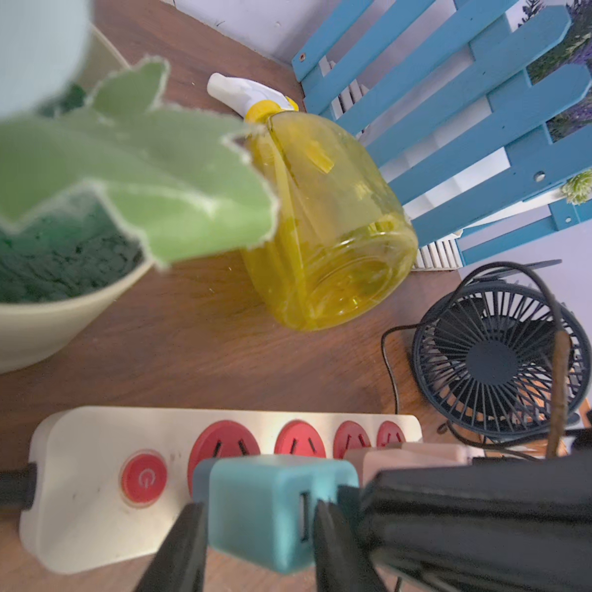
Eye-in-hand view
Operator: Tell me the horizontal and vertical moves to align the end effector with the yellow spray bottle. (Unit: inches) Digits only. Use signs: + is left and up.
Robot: (-1.7, 1.5)
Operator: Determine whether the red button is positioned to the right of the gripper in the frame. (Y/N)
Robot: N
